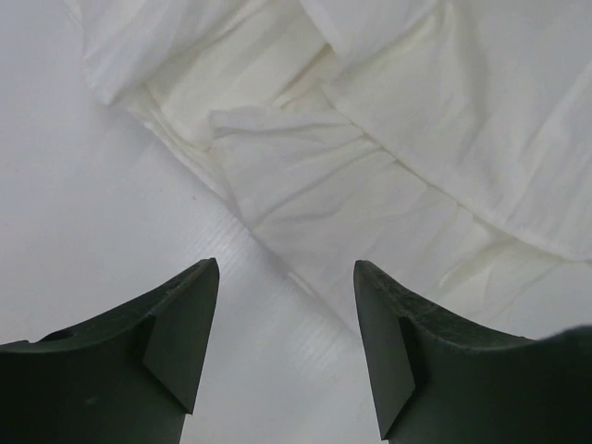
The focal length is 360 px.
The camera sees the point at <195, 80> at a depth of 23 cm.
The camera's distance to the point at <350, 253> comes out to 24 cm.
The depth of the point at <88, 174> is 24 cm.
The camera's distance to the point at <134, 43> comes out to 22 cm.
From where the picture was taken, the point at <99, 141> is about 24 cm away.
